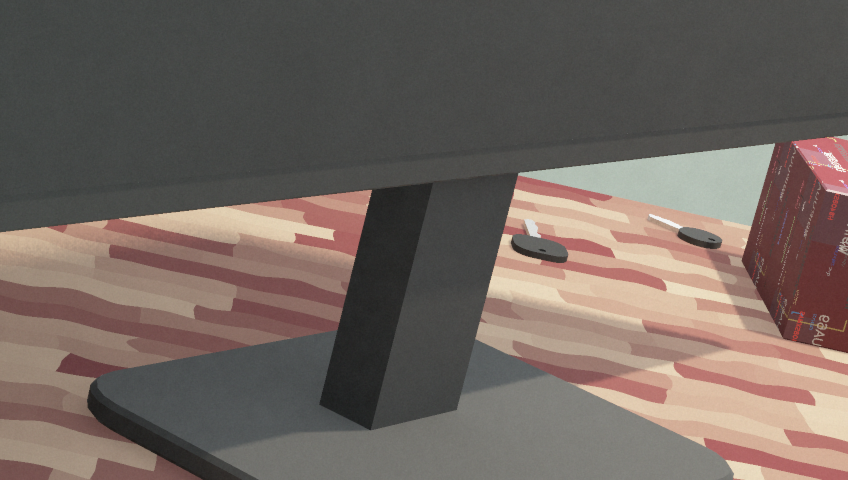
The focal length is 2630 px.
Q1. Along the viewing direction, how far away is the key at column 689, row 233?
A1. 138.6 centimetres

Q2. Which is nearer in depth, the point at column 782, row 253 or the point at column 157, row 150?
A2. The point at column 157, row 150

Q3. Need depth of the point at column 807, row 125 from the camera.
A3. 114.4 centimetres

